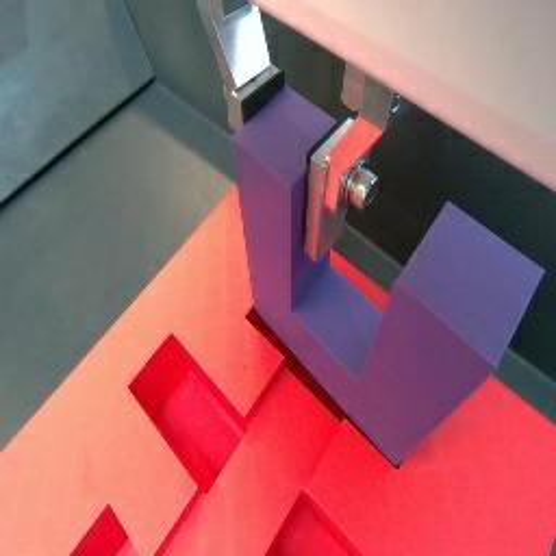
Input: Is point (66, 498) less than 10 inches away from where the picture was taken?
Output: yes
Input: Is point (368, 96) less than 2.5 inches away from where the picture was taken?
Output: no
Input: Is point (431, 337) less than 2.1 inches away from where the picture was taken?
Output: no
